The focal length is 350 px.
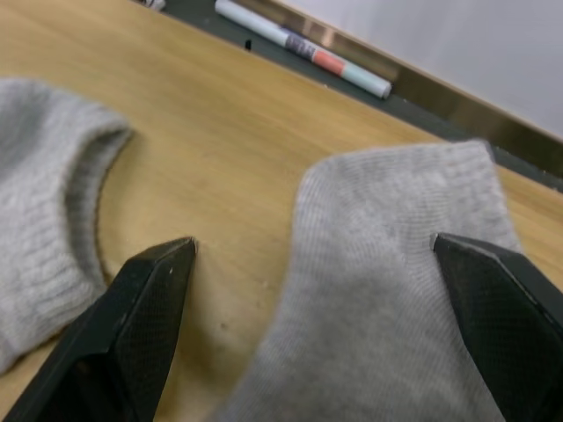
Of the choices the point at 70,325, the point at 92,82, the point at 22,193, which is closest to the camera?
the point at 70,325

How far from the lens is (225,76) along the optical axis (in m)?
0.14

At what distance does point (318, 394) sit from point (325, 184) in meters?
0.06

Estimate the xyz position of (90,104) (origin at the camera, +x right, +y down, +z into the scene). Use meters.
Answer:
(-0.064, -0.035, 0.111)

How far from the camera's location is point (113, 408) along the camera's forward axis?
0.200 feet

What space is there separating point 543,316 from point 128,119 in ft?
0.43

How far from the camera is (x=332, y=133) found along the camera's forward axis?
0.13 meters

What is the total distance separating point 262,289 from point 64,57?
0.12 meters

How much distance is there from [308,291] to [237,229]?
0.099 ft

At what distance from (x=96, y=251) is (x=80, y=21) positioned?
0.354 feet

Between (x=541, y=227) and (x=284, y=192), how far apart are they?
8.5 cm

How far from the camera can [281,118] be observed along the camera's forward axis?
129 mm

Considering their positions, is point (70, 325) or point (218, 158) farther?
point (218, 158)

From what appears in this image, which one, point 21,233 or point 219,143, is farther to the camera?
point 219,143

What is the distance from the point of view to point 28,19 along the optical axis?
0.14 metres

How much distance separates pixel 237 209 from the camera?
0.11 meters

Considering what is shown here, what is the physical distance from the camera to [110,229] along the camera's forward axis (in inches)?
4.06

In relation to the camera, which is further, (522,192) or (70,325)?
(522,192)

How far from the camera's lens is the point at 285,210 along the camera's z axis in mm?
111

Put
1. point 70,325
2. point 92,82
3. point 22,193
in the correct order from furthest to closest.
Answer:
point 92,82 → point 22,193 → point 70,325

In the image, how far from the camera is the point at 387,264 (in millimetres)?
99

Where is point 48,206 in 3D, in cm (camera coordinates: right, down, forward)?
(-6.3, -0.1, 9.0)

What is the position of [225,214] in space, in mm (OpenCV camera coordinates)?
(-19, 1, 110)
